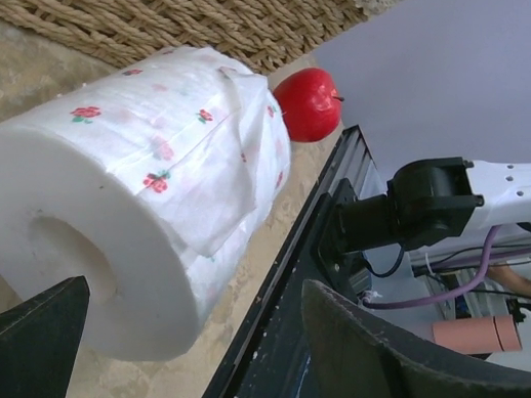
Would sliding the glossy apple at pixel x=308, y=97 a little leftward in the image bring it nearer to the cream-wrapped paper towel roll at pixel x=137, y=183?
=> yes
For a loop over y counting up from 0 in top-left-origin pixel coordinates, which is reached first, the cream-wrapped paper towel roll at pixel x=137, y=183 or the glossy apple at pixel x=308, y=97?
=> the glossy apple
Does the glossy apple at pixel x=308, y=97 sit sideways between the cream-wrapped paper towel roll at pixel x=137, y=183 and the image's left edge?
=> no
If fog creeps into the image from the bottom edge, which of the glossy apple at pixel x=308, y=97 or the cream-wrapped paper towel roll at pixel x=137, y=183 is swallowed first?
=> the cream-wrapped paper towel roll
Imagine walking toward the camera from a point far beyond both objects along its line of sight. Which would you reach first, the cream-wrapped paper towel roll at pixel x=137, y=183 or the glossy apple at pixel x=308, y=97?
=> the glossy apple
